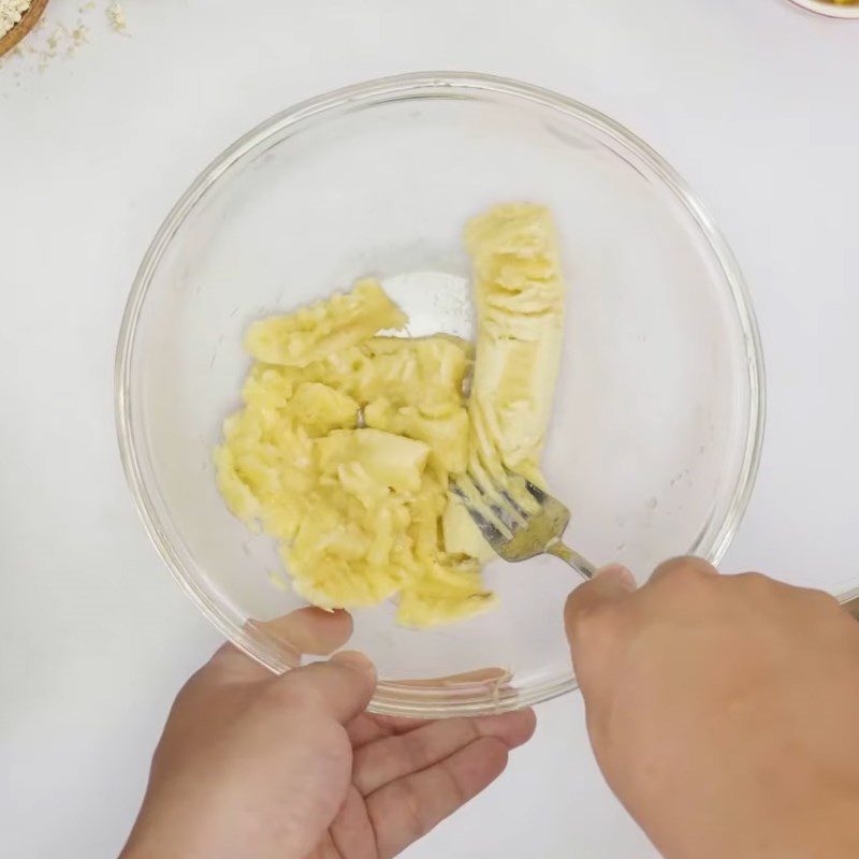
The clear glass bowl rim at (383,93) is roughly 8 inches across.
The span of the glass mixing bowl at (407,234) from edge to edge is 9 inches.
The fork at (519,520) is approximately 1 inch in width.
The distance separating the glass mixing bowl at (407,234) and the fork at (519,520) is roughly 4 inches.
